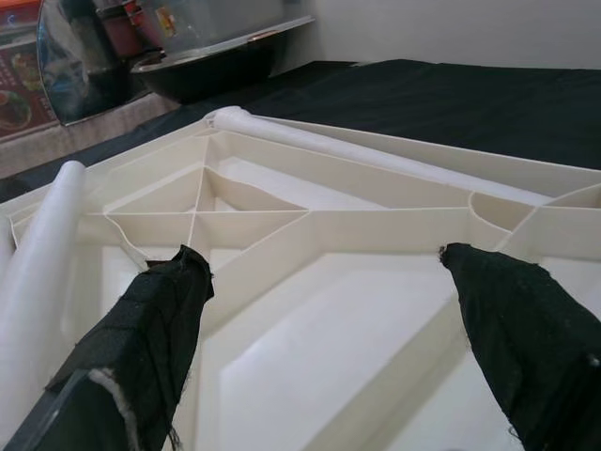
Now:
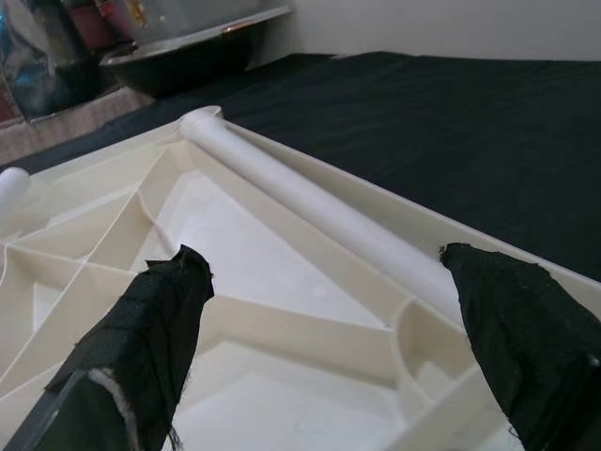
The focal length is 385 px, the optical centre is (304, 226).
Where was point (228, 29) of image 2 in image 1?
[253, 38]
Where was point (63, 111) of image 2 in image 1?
[94, 115]
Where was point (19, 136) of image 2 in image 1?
[54, 139]
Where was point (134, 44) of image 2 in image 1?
[163, 52]
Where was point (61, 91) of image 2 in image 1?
[93, 97]
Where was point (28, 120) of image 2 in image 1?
[63, 124]
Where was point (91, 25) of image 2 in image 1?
[122, 35]
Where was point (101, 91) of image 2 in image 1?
[130, 97]
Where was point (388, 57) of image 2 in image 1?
[408, 65]
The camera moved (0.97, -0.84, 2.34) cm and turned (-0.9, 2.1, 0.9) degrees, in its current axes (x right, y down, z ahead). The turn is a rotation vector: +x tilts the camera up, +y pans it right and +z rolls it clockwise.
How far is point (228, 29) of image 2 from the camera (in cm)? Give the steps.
Same point in image 1: (253, 38)
Lens distortion: small
Corrected for the turn = (253, 38) rotated by (0.9, -2.1, -0.9) degrees = (235, 30)
Shift in x = 235 - 228 = 7 px, too small to triangulate
Estimated depth ≈ 71.1 cm
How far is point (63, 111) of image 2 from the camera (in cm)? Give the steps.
Same point in image 1: (94, 115)
Lens distortion: small
Corrected for the turn = (94, 115) rotated by (0.9, -2.1, -0.9) degrees = (72, 110)
Shift in x = 72 - 63 = 9 px, too small to triangulate
Estimated depth ≈ 93.8 cm
